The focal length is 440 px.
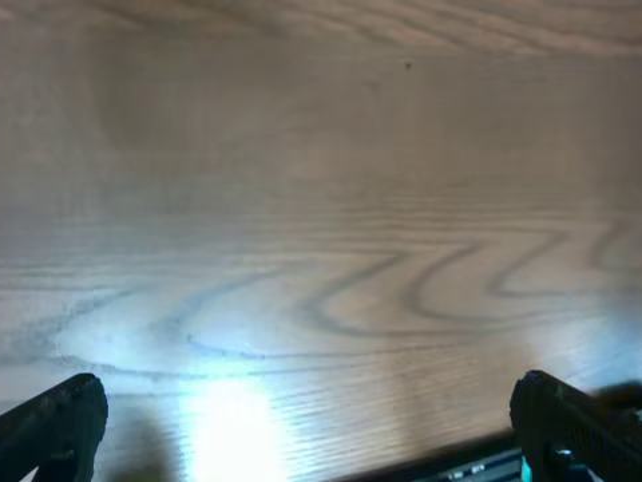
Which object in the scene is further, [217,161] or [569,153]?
[569,153]

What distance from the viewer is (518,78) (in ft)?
1.383

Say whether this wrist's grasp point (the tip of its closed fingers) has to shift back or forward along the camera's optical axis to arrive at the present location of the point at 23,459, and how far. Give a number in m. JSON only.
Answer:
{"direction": "back", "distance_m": 0.025}

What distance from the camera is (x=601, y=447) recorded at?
0.234 feet

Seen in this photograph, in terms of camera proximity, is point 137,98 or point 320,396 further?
point 320,396

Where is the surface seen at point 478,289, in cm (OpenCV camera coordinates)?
(15.3, 4.8, 42.7)

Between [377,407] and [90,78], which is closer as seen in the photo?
[90,78]

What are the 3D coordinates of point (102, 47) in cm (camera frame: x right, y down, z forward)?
(-14.9, -13.1, 29.0)

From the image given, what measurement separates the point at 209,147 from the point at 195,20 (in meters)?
0.091

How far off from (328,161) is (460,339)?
21.7cm

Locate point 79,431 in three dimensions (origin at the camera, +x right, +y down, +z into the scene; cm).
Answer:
(-5.0, 3.9, 8.7)

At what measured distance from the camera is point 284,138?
34.2 cm

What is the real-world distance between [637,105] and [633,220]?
12.8 cm

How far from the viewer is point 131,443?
1.052 feet

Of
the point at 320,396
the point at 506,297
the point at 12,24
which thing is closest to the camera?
the point at 12,24

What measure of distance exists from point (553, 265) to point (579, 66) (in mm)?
207

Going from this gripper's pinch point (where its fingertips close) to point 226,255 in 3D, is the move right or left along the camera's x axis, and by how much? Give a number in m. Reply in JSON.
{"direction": "left", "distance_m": 0.070}

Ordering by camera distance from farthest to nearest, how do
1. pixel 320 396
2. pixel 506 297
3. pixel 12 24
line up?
1. pixel 506 297
2. pixel 320 396
3. pixel 12 24

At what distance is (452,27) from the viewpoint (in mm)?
390

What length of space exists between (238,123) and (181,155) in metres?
0.050

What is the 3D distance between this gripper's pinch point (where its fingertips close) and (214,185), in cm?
25.5

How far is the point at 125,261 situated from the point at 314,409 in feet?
0.653

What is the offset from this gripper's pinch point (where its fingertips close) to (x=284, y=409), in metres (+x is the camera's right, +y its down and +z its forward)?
(-0.028, 0.107, 0.269)

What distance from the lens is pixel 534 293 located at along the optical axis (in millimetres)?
455

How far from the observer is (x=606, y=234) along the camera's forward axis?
487 millimetres

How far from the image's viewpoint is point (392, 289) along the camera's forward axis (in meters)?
0.391

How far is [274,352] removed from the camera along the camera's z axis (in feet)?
1.169
